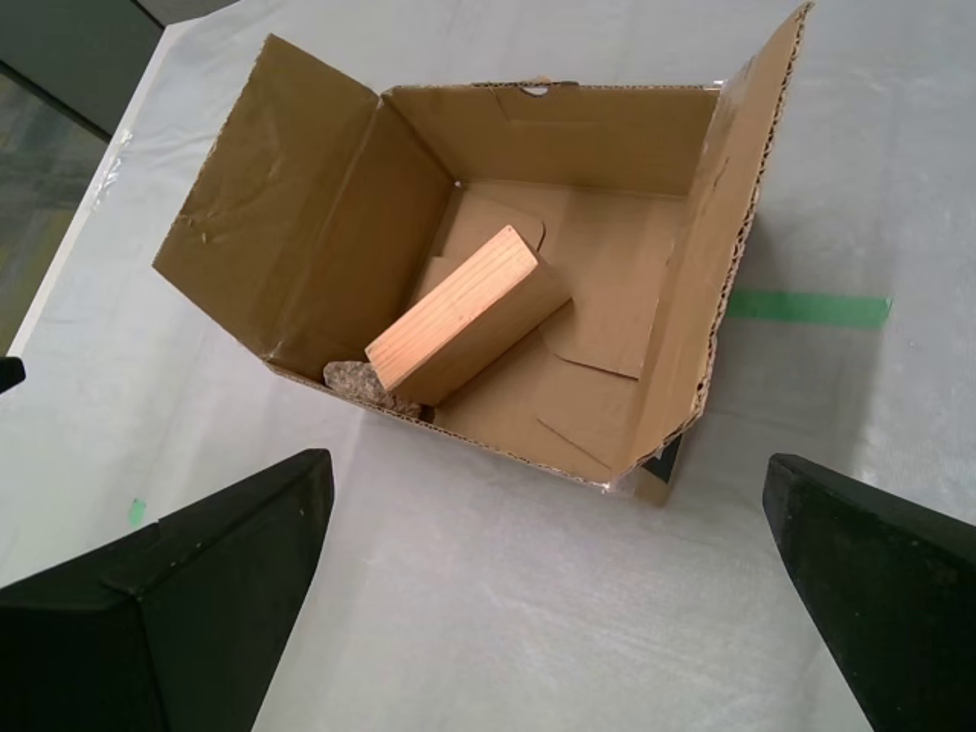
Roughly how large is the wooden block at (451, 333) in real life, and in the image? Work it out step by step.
True span ≈ 12.2 cm
Endpoints: (386, 388), (540, 260)
Span in the image = sqrt((540 - 386)^2 + (388 - 260)^2) = 200 px
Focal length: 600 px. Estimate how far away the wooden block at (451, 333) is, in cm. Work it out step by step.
Depth = focal length * true span / span in the image = 600 * 12.2 / 200 = 36.6 cm
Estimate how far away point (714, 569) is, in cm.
31.4
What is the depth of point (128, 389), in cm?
57.7
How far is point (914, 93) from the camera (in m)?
0.350
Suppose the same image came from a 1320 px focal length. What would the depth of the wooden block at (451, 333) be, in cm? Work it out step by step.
Depth = focal length * true span / span in the image = 1320 * 12.2 / 200 = 80.5 cm
